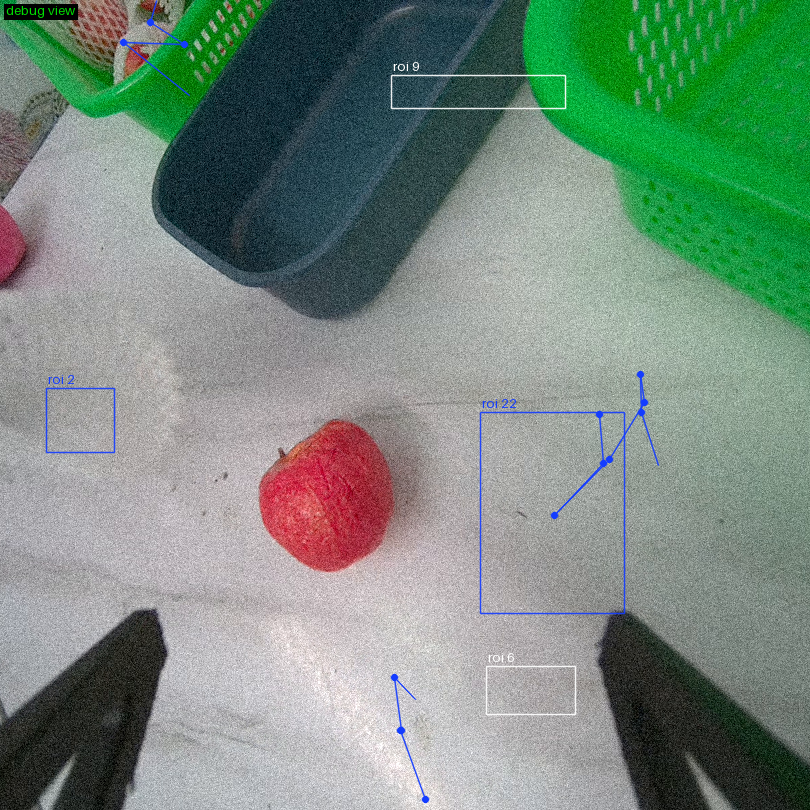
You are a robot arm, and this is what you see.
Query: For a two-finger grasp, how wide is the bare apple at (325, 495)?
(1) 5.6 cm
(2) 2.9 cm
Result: (1) 5.6 cm
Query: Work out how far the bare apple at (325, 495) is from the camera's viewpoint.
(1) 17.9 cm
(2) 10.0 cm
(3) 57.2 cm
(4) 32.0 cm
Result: (1) 17.9 cm
